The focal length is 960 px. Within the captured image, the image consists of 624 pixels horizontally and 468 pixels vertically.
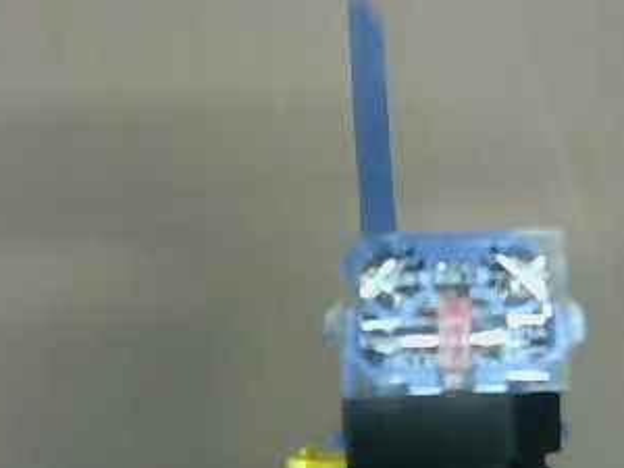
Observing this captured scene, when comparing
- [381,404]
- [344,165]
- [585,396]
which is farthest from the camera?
[344,165]

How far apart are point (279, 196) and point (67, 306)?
0.223 ft

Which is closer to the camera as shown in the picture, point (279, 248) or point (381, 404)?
point (381, 404)

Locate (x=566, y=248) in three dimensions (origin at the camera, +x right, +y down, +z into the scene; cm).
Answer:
(7.3, 0.4, 27.4)

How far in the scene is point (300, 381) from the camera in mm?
268

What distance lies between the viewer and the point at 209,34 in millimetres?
299

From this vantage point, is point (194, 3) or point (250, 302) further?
point (194, 3)

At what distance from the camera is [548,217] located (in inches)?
10.92

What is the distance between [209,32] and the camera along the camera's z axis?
0.983 ft

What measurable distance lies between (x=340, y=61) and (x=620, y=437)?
0.137m

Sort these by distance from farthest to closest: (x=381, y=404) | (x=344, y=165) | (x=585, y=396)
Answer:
(x=344, y=165) → (x=585, y=396) → (x=381, y=404)

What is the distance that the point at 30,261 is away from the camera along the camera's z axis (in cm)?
28.2

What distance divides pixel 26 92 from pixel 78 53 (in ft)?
0.063

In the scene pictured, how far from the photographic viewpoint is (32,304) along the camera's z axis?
27.8 centimetres

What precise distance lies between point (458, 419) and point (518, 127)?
0.170 meters

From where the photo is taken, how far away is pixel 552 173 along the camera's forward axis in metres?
0.281

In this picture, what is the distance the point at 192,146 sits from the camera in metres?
0.290

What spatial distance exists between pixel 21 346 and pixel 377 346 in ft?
0.551

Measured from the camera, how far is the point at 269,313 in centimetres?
27.4

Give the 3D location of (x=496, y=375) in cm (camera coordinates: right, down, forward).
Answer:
(2.6, 2.0, 13.2)

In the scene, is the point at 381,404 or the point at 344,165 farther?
the point at 344,165

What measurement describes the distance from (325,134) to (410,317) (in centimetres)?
15.9

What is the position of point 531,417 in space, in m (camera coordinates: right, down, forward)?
(0.031, 0.025, 0.131)
